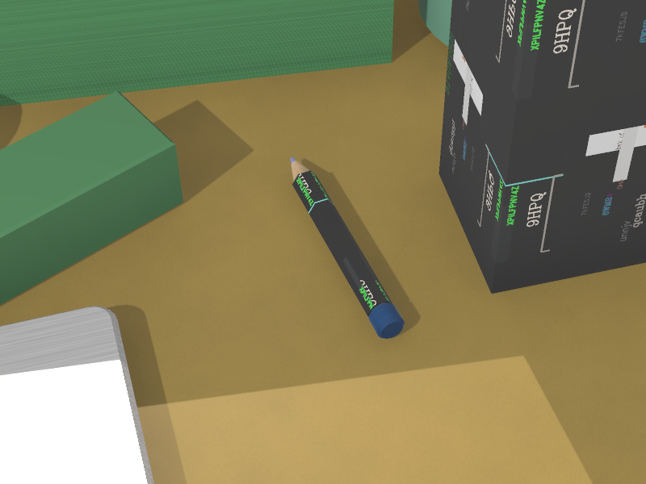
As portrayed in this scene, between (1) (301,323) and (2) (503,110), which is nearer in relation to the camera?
(2) (503,110)

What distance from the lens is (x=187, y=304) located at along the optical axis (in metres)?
0.46

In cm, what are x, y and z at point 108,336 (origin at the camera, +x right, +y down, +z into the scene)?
(-7.1, 3.2, 43.0)

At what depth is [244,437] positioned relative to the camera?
0.42 m

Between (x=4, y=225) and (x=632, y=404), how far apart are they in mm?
218

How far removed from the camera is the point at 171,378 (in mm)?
433

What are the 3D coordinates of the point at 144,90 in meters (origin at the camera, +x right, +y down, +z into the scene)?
(-0.073, -0.062, 0.531)

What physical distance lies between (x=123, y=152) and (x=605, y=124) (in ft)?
0.55

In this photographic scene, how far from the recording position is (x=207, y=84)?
1.749ft

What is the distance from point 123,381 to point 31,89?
158 millimetres

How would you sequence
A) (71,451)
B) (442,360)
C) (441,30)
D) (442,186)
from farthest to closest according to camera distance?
(441,30), (442,186), (442,360), (71,451)

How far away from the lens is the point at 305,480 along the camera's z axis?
40.6cm

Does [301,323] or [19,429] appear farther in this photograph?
[301,323]

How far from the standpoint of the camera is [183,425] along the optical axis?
42.1 cm

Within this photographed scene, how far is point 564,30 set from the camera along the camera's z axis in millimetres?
372

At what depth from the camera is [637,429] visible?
0.42 metres

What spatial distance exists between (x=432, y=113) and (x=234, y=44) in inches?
3.32
